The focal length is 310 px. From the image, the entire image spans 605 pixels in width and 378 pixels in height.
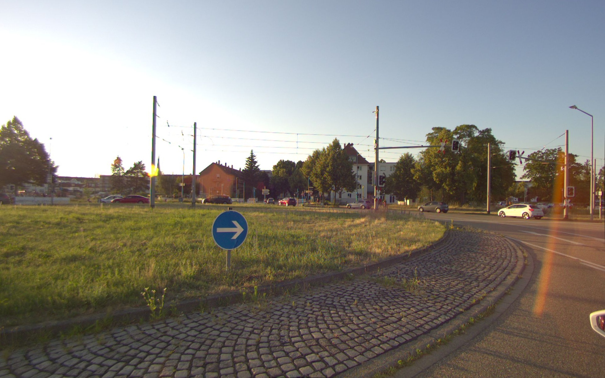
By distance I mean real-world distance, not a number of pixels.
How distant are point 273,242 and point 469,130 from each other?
5053cm

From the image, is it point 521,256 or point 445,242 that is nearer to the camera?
point 521,256

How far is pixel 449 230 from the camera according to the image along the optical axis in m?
12.6

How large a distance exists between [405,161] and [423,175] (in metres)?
12.5

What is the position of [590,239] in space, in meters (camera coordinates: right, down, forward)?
(11.15, 1.81, 12.12)

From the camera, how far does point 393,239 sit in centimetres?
857

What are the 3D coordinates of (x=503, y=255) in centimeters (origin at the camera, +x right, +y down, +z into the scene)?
(484, 150, 756)

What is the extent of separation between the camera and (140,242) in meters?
6.80

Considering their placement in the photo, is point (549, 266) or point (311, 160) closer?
point (549, 266)

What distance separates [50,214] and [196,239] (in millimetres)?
8727

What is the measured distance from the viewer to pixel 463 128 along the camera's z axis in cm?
4935

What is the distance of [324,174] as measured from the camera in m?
57.0

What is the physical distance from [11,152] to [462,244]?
71.1 metres

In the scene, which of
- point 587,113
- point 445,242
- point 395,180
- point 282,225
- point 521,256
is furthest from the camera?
point 395,180

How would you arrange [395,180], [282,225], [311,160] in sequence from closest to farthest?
[282,225], [395,180], [311,160]

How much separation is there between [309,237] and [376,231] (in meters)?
3.26

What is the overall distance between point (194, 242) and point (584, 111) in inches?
1471

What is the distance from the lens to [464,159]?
44.3 m

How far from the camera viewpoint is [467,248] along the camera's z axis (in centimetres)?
837

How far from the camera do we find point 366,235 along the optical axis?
30.4 feet

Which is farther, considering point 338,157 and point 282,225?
point 338,157

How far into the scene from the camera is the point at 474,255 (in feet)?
24.0

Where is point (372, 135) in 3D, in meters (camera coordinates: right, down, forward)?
(5.68, -4.48, 26.13)
